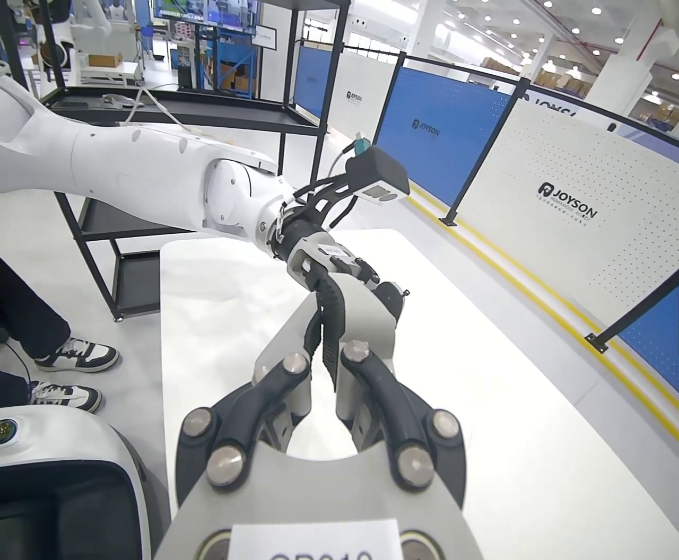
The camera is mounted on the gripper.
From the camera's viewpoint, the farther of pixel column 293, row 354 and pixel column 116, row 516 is pixel column 116, row 516.
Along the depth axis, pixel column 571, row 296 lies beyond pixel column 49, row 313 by eighty-nine centimetres.
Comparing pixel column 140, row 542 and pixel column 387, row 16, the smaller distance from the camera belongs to pixel column 140, row 542.
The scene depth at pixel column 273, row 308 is forty-two centimetres.
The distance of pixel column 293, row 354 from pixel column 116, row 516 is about fifty-nine centimetres.
